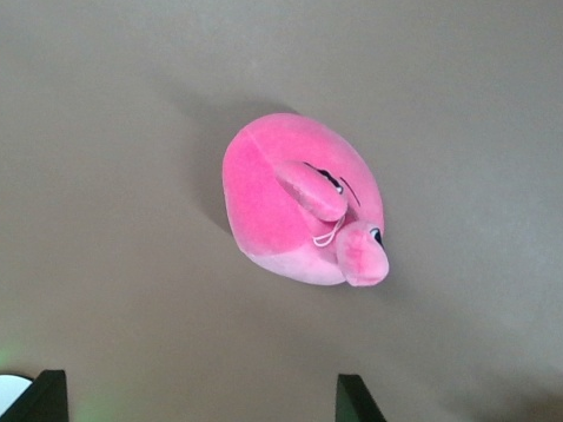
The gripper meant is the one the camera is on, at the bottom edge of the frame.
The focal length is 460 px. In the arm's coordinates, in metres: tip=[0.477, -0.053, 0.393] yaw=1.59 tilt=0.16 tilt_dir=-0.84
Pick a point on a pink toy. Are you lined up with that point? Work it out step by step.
Pink toy: at (302, 191)
Going straight down, the gripper lands at: (253, 240)
Offset right in the picture ≈ 0.042 m
Offset up in the picture ≈ 0.053 m
Picture right, in the arm's axes = (cos(yaw), sin(yaw)) = (cos(1.59), sin(1.59)) = (-0.019, 1.000)
Picture up, in the arm's axes = (-sin(yaw), cos(yaw)) = (-1.000, -0.019)
Move = offset right × picture right + offset up × picture up = 0.042 × (-0.019, 1.000) + 0.053 × (-1.000, -0.019) = (-0.054, 0.041) m
New position = tip + move = (0.477, -0.053) + (-0.054, 0.041) = (0.423, -0.012) m
Distance to move = √((-0.054)² + 0.041²) = 0.068 m
Lined up (within 0.02 m)? 0.068 ≥ 0.02, so no
